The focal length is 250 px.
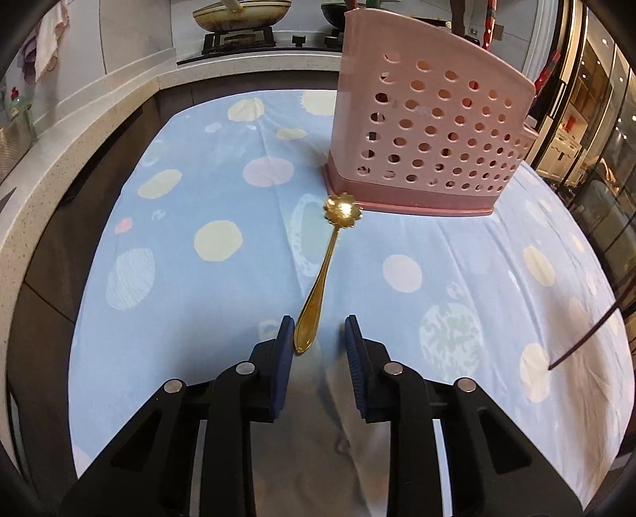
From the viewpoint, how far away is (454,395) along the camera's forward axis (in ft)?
0.207

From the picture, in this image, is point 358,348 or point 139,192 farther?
point 139,192

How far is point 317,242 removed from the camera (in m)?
0.161

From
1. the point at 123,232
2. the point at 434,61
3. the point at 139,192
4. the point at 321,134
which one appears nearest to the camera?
the point at 434,61

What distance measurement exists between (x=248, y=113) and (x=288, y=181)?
163 millimetres

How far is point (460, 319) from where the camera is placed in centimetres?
13.7

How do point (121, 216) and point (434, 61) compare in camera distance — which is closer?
point (434, 61)

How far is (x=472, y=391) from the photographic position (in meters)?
0.061

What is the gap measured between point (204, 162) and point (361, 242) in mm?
169

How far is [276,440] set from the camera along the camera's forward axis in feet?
0.296

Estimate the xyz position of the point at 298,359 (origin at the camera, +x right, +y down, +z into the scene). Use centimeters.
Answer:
(-1.0, 5.1, 11.6)

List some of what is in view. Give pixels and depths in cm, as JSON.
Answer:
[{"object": "pink utensil caddy", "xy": [429, 131], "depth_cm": 13.5}, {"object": "gold spoon", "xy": [326, 264], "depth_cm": 14.9}, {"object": "tablecloth", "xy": [207, 286], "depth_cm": 13.4}]

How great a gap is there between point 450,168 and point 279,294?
15.4cm

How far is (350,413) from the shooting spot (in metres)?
0.101

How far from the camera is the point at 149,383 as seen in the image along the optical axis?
0.096 metres

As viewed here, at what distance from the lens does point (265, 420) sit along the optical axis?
0.216 ft

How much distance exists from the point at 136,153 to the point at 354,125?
44.0 cm

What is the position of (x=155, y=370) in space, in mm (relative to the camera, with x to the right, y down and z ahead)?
(-89, 61, 101)
